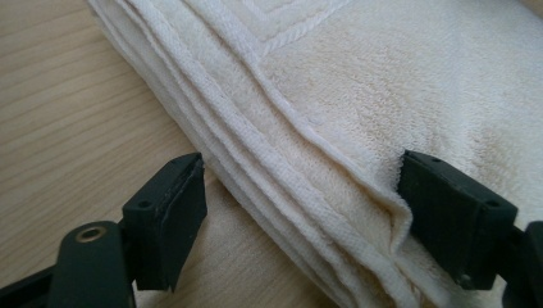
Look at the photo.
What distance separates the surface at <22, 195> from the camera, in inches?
About 4.1in.
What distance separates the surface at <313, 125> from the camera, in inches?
About 3.3in.
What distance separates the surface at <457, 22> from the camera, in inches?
About 5.1in.
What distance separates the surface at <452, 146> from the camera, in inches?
About 3.6in.
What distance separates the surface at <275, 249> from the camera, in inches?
About 4.3in.
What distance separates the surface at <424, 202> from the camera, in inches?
About 3.1in.
